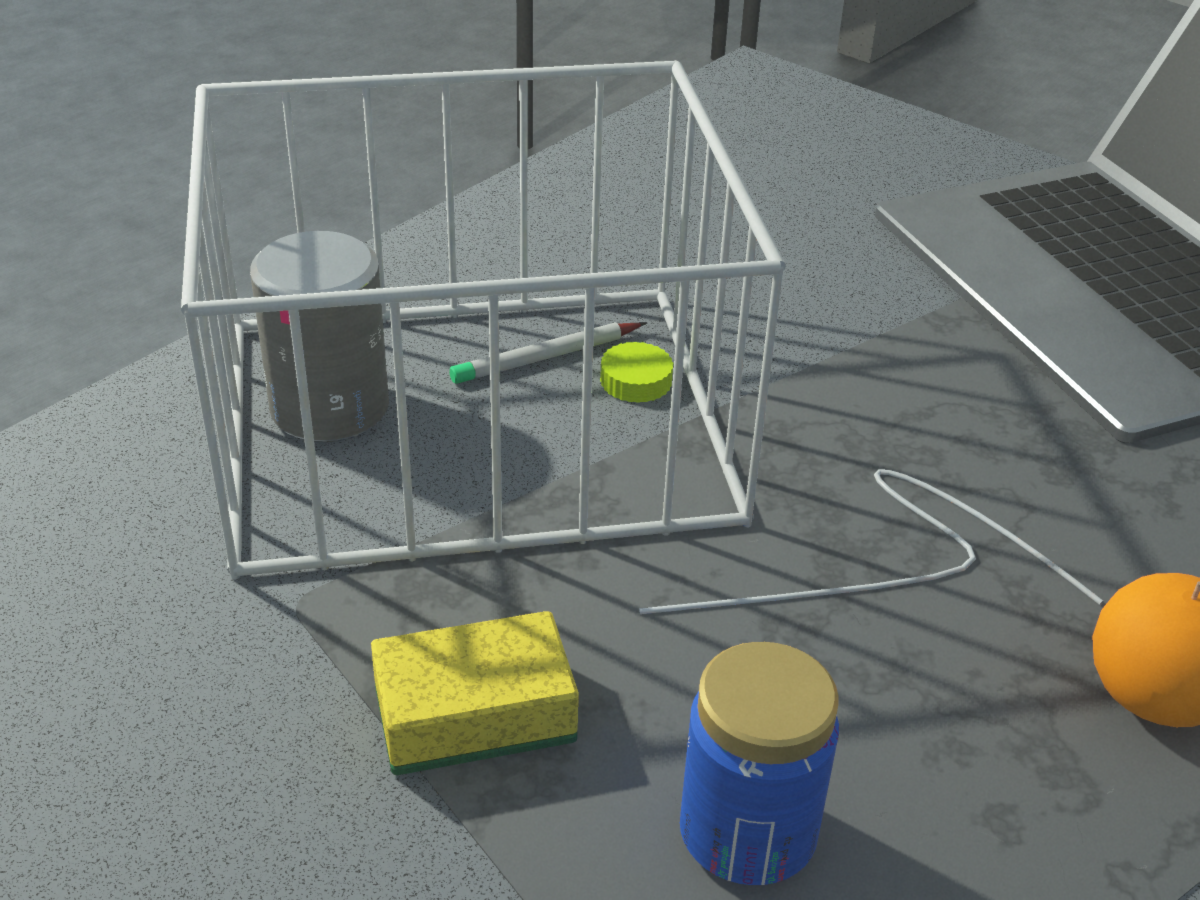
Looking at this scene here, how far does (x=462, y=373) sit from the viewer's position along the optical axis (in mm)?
948

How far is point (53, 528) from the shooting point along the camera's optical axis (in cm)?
83.8

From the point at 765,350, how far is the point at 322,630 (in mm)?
277

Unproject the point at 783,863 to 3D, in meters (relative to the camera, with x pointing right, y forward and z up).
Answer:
(0.081, 0.652, -0.183)

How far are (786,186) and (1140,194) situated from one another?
274 mm

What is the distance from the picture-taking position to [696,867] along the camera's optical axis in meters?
0.672

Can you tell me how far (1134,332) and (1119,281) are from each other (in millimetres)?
63

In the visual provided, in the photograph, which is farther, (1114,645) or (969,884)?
(1114,645)

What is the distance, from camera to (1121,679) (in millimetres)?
722

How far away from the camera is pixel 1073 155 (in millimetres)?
2650

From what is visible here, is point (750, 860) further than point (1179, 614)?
No

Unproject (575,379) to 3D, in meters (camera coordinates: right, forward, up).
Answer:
(-0.016, 0.964, 0.046)

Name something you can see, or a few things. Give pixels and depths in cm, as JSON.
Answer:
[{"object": "marker", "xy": [540, 351], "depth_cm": 96.9}]

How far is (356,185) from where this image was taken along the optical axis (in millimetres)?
2489

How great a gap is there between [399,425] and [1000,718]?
0.341 meters

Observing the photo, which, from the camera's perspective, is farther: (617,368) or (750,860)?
(617,368)

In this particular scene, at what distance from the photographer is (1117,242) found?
1.093m

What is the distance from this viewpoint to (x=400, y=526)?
0.848 m
